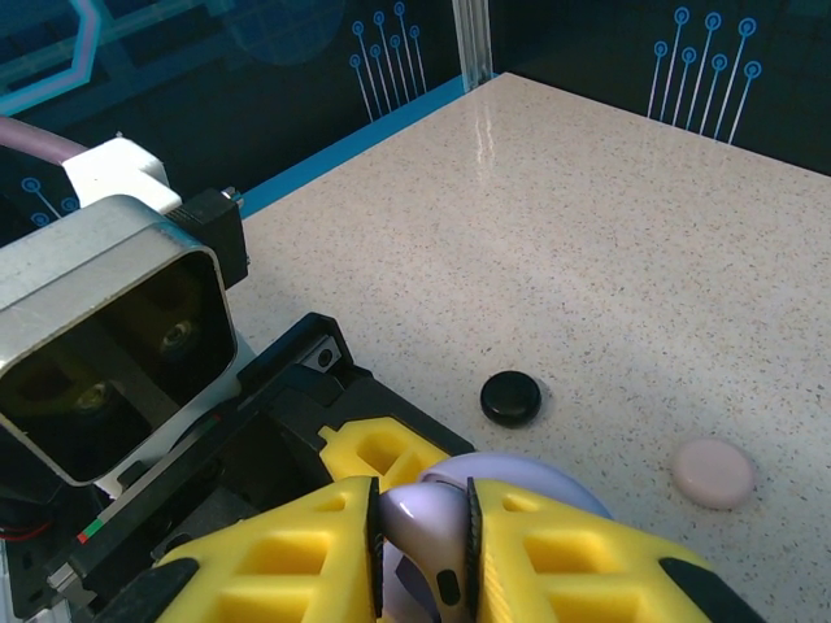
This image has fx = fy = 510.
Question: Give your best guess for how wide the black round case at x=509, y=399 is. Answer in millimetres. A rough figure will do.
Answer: 48

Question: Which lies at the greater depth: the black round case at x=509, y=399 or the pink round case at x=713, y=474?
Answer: black round case

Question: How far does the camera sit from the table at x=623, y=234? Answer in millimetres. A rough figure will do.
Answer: 530

